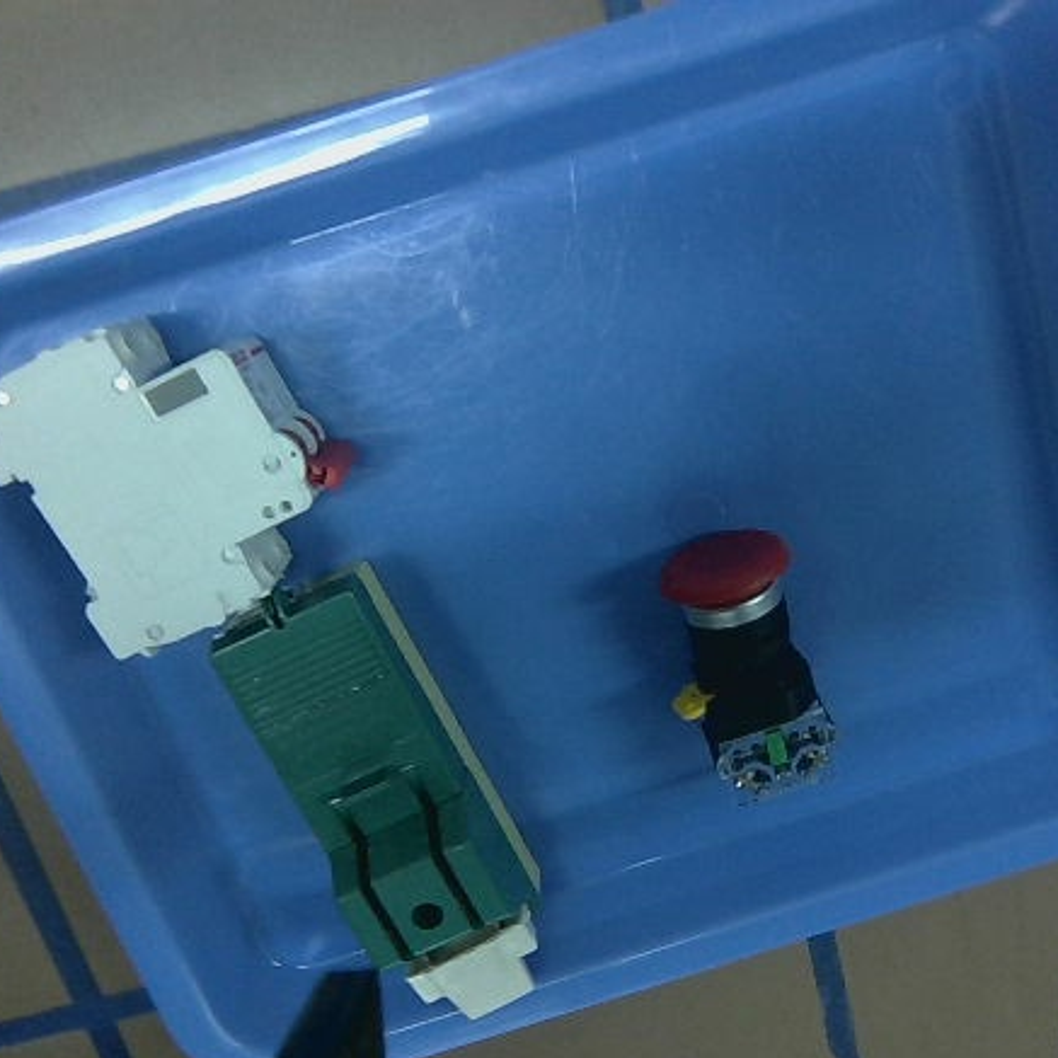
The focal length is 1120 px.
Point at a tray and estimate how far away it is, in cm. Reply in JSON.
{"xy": [865, 269], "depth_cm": 31.7}
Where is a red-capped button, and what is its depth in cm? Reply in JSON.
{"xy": [744, 662], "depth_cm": 31.6}
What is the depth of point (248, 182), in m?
0.27
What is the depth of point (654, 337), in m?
0.32
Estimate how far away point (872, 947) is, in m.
0.39
